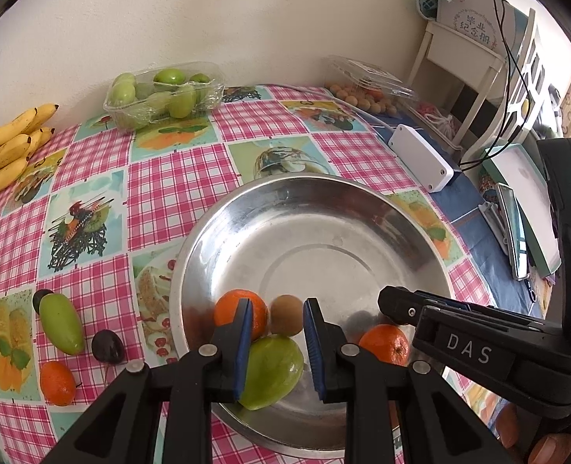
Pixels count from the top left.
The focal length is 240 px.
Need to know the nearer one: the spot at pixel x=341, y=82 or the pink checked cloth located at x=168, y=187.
The pink checked cloth located at x=168, y=187 sits closer.
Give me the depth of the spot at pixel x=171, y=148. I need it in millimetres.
260 mm from the camera.
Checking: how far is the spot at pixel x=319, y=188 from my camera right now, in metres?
That's 0.227 m.
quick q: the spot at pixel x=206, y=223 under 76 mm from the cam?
no
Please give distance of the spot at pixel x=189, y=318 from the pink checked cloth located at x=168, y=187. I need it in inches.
Roughly 5.9 in in a straight line.
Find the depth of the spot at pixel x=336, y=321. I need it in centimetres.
That's 18.0 cm.
